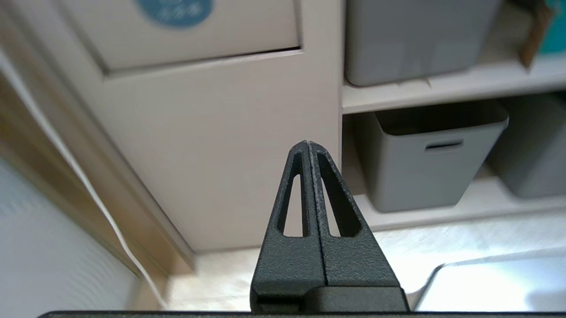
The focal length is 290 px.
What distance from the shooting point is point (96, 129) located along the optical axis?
482mm

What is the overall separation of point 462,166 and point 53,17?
79.0 centimetres

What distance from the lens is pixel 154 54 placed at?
1.393ft

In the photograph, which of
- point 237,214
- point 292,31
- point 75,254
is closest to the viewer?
point 292,31

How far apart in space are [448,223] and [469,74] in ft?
1.457

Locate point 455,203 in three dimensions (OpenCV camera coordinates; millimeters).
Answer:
(471, 116, 784)

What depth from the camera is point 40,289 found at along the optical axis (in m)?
0.459

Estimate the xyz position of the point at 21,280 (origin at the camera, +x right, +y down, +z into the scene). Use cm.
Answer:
(-38.6, 17.9, 43.3)

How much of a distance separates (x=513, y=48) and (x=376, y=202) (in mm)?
450

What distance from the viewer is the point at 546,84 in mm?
501

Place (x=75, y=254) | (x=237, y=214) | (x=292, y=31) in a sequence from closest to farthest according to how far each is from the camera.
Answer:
(x=292, y=31) → (x=75, y=254) → (x=237, y=214)

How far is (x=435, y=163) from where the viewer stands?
65.4 cm

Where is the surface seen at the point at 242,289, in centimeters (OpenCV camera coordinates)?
(-10.3, 34.1, 76.9)

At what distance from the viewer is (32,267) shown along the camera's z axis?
17.76 inches

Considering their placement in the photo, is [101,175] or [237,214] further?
[237,214]

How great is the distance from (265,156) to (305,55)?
8.38 inches

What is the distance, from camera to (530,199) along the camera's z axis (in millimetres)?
771

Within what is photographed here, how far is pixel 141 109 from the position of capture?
0.472m

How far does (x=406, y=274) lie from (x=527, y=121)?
46.9 cm

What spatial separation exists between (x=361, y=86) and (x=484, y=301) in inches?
16.23

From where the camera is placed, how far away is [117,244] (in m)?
0.625

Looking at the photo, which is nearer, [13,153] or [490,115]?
[13,153]

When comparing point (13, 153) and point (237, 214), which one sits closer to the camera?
point (13, 153)
